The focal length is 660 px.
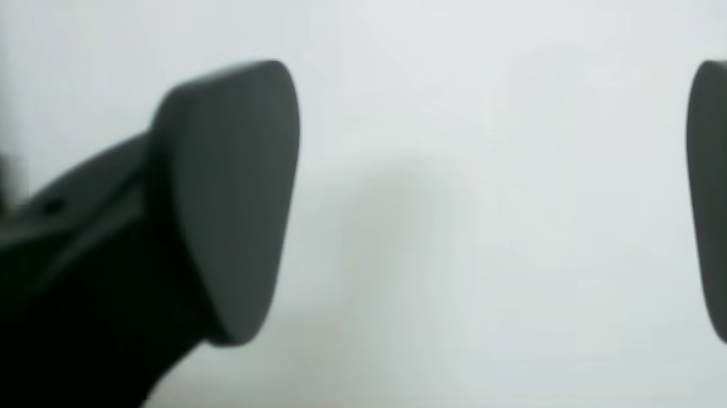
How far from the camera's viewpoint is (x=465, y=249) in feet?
0.71

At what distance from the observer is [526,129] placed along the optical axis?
7.72 inches

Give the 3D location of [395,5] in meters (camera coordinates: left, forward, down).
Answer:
(-0.011, 0.218, -0.066)

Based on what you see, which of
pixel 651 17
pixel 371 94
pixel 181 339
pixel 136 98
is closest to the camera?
pixel 181 339

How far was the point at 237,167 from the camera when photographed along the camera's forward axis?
0.10 metres

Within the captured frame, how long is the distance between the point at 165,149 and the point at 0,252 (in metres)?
0.02

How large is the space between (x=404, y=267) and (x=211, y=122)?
0.15 m

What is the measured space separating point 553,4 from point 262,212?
0.12 metres

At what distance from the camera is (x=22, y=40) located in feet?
1.17

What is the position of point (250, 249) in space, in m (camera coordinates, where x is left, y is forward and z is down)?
(0.015, 0.101, 0.006)

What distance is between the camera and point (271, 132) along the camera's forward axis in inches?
4.19

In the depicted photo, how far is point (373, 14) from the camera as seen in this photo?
225mm

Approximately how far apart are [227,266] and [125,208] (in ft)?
0.06

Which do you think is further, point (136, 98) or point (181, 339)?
point (136, 98)

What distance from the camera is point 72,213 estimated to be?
0.08m

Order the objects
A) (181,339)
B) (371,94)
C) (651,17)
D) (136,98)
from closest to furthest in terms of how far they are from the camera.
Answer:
1. (181,339)
2. (651,17)
3. (371,94)
4. (136,98)

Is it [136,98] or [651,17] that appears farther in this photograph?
[136,98]

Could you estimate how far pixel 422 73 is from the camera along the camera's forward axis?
0.708 feet

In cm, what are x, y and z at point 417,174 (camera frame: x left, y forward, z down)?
(-1.9, 22.2, -1.0)

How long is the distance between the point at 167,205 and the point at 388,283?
16.0 centimetres

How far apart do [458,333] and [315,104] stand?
9.5 cm

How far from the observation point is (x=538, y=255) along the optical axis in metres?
0.20
